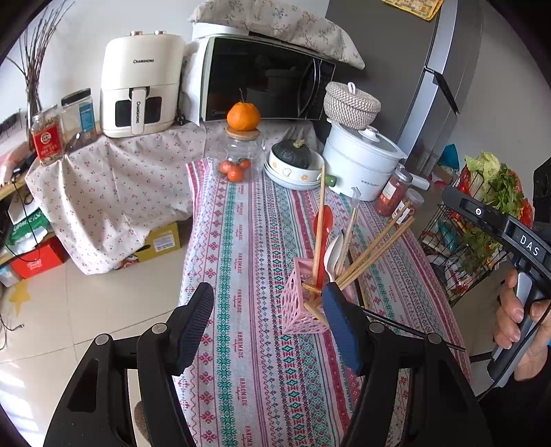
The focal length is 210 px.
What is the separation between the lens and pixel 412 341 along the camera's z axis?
6.4cm

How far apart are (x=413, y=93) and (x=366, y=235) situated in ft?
1.922

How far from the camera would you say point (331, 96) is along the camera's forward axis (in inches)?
19.08

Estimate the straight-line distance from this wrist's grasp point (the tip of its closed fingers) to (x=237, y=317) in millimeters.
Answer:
196

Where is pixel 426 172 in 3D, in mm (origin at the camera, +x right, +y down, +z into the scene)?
(1043, -396, 1081)

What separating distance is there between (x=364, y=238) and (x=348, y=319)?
447 millimetres

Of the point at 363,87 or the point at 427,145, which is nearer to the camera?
the point at 363,87

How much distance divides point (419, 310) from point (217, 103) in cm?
70.1

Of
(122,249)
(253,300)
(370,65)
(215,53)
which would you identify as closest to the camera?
(253,300)

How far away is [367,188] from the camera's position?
0.539 m

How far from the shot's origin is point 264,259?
1.260 ft

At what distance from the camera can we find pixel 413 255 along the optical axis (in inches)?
18.62

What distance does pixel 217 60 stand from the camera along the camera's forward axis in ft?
1.233

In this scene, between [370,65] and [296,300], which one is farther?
[370,65]

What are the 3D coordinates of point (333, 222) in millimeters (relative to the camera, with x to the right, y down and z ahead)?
(157, -23, 498)

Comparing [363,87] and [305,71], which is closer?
[305,71]

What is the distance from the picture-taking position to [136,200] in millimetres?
558

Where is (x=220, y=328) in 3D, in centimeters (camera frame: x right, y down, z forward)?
(-7.1, 13.9, 27.9)

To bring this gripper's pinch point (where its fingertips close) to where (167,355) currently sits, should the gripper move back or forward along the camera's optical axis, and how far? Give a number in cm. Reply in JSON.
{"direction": "back", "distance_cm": 6.9}

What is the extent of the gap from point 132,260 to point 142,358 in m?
0.709

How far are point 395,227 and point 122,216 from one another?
0.812 metres

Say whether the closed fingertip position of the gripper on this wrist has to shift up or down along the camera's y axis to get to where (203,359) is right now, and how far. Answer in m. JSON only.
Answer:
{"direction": "down", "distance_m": 0.138}

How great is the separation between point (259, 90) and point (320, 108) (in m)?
0.271

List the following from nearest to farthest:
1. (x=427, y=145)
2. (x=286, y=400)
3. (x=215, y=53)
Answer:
(x=286, y=400), (x=215, y=53), (x=427, y=145)

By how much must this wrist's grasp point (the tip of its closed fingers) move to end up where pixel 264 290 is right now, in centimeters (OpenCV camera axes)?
(-0.7, 6.1, 21.1)

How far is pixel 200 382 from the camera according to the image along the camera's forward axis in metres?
0.215

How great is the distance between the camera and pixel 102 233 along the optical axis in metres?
0.475
